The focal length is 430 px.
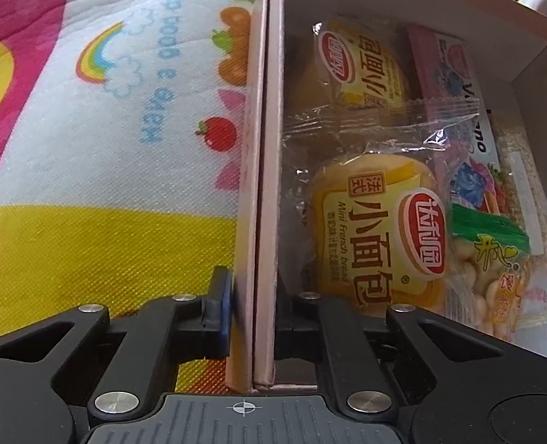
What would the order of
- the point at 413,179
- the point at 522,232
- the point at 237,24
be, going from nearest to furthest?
1. the point at 413,179
2. the point at 522,232
3. the point at 237,24

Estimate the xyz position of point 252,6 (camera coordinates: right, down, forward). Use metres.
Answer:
(-0.012, -0.131, 0.239)

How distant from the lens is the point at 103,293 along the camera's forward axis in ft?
0.542

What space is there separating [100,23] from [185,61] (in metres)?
0.069

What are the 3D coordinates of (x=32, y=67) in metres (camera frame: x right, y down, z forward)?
(-0.145, -0.090, 0.218)

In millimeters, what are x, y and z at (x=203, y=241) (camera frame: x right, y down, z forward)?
(-29, 8, 181)

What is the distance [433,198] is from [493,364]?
0.076m

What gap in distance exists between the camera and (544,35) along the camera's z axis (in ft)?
0.677

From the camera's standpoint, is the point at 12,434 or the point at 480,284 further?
the point at 480,284

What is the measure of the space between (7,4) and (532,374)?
347mm

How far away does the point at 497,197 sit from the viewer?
7.34 inches

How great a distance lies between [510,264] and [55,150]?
0.704 feet

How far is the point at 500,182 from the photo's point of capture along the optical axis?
19.2 centimetres

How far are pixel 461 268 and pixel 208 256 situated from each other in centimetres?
10.3

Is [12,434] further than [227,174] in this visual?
No

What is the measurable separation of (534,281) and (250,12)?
21.6cm

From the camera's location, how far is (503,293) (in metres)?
0.167

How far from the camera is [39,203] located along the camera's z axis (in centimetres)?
17.4

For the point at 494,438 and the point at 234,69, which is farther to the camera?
the point at 234,69

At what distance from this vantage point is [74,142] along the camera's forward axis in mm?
186

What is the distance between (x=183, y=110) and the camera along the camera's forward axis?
0.200 metres

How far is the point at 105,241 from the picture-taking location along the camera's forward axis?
0.565 feet

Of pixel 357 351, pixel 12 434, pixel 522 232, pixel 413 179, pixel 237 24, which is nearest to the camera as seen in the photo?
pixel 12 434
